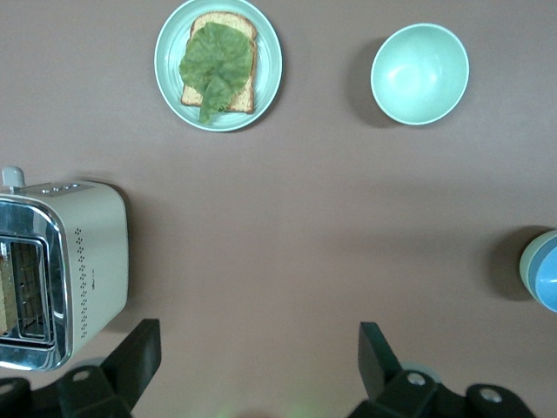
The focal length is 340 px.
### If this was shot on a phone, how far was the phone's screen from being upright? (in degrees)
78

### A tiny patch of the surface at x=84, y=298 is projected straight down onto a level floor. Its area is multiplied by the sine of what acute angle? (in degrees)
1

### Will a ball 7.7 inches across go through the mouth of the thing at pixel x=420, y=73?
nope

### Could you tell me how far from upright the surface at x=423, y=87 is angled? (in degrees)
80

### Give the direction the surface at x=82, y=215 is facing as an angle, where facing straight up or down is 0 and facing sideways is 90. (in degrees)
89

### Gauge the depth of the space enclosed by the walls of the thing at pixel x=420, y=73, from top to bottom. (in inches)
1.5

